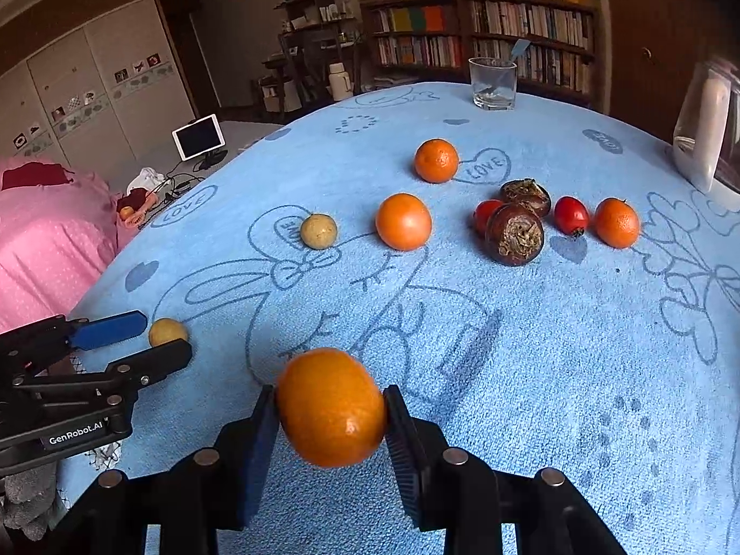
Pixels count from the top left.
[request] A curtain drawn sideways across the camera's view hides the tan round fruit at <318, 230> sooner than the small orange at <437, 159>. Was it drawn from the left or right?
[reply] left
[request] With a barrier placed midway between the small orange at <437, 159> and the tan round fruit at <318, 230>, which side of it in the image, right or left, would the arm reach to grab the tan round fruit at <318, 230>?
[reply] left
